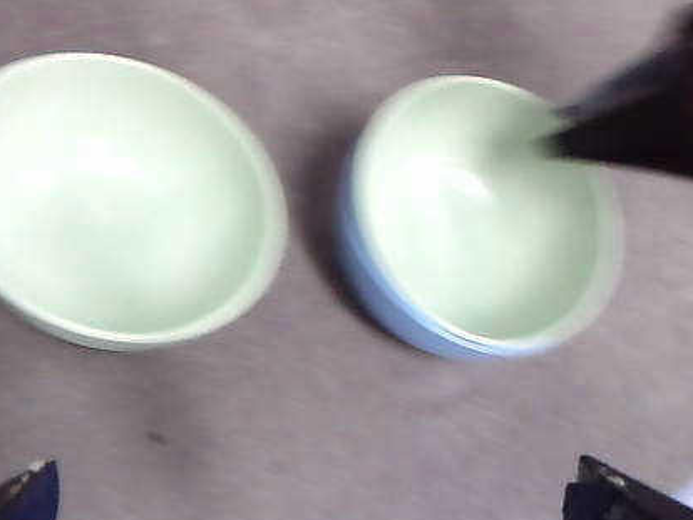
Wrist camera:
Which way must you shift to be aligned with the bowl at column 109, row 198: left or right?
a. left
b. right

a

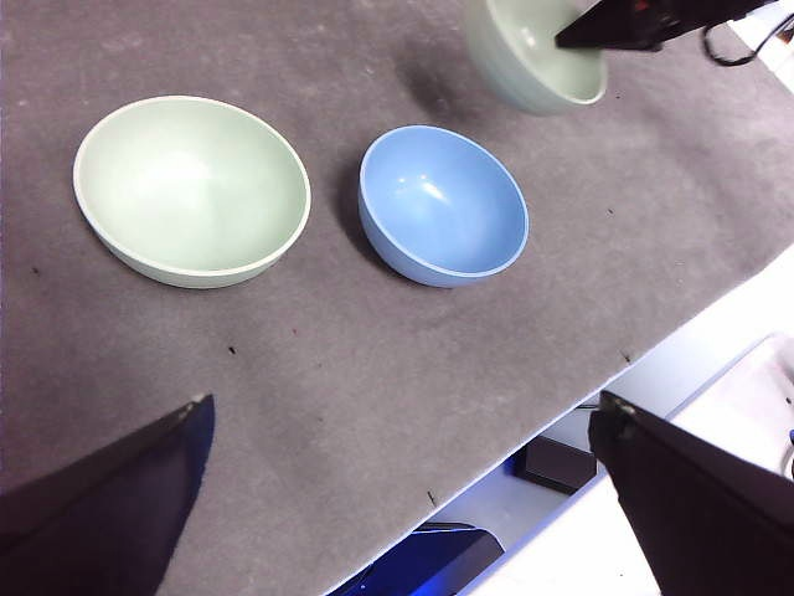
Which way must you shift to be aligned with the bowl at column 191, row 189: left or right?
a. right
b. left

b

